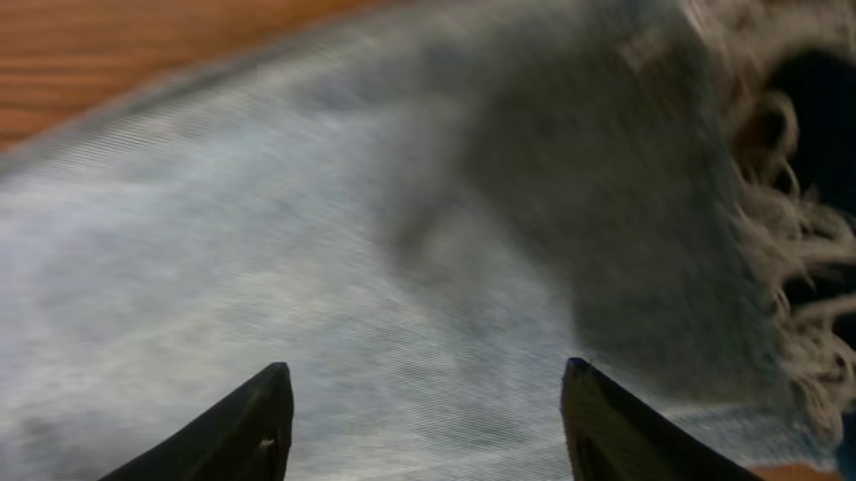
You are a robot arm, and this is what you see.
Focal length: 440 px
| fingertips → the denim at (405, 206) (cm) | 5 |
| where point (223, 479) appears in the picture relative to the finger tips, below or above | below |
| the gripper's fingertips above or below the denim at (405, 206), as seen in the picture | below |
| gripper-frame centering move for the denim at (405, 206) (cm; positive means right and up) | -1, 3 |
